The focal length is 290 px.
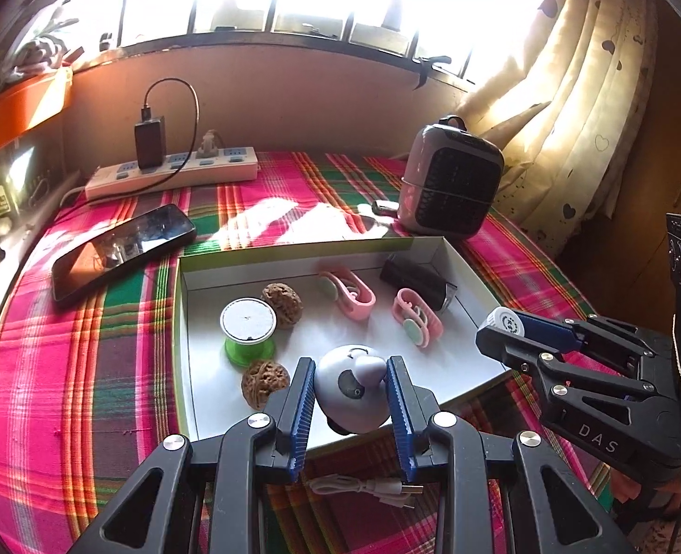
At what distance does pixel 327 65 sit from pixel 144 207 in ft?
1.25

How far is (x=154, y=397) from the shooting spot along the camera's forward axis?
0.465 feet

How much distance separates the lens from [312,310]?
8.60 inches

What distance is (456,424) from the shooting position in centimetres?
7.1

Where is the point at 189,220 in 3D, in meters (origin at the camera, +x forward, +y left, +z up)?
(0.258, 0.152, 0.058)

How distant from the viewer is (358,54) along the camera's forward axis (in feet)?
1.34

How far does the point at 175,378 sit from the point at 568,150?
0.87 metres

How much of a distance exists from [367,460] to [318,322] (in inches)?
4.11

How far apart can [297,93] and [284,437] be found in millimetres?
525

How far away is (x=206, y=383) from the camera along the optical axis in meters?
0.16

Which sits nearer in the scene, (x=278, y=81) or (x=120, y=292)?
(x=120, y=292)

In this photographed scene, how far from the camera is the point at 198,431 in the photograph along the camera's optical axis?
0.434 feet

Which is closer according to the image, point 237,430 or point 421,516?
point 237,430

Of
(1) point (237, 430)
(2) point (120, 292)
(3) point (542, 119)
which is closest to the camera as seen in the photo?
(1) point (237, 430)

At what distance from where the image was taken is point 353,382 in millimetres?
109

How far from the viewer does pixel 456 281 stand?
26.1 cm

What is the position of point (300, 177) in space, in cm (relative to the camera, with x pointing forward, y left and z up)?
(39.9, 5.8, 14.5)

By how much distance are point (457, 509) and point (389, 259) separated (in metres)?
0.21

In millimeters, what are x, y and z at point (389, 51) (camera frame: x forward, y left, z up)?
(427, -90, 444)

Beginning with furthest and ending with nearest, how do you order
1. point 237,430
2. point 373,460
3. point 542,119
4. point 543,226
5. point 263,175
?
point 543,226 → point 542,119 → point 263,175 → point 373,460 → point 237,430

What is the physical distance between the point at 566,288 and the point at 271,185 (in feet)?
1.52

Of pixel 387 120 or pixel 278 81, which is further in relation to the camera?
pixel 387 120

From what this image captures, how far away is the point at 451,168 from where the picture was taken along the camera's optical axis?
10.89 inches
